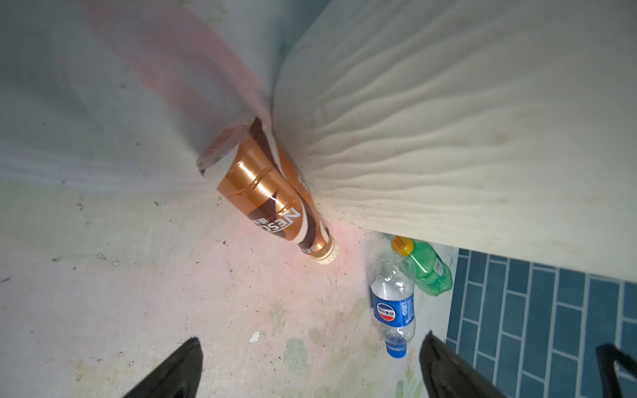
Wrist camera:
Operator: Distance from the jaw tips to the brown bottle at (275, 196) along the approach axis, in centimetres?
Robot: approximately 10 cm
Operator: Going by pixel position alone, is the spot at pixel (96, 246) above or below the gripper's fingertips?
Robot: above
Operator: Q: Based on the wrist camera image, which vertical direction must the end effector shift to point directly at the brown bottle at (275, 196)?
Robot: up
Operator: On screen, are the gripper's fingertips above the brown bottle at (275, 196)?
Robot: no
